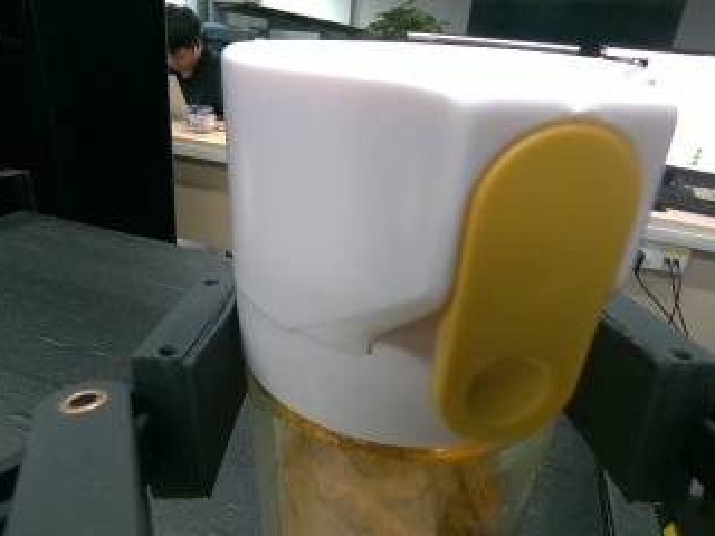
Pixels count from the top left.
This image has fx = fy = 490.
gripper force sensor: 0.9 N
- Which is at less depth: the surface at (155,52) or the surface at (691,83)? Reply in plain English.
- Of the surface at (155,52) and the surface at (691,83), the shallower in depth is the surface at (155,52).
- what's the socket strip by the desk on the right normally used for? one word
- Power
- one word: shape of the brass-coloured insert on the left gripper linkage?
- Round
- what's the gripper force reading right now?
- 0.9 N
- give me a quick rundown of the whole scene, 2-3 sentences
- A clear container with a white lid and a yellow tab fills the middle of the view, between two dark gripper fingers. It's above a dark grey surface, with brownish contents visible through the clear part. Behind it is an office with desks, bright screens, a plant and a person at the upper left.
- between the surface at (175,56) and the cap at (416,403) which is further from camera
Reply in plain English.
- Of the surface at (175,56) and the cap at (416,403), the more distant from the viewpoint is the surface at (175,56).
